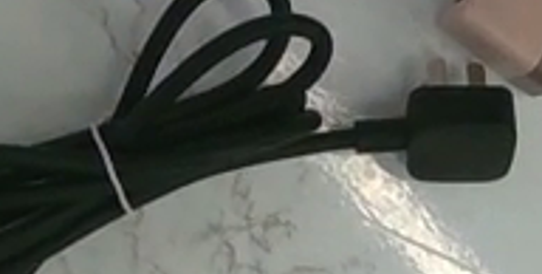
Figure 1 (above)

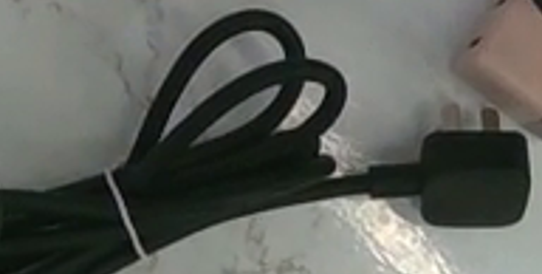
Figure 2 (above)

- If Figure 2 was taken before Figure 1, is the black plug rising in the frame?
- Yes
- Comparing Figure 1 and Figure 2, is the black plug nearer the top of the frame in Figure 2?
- No
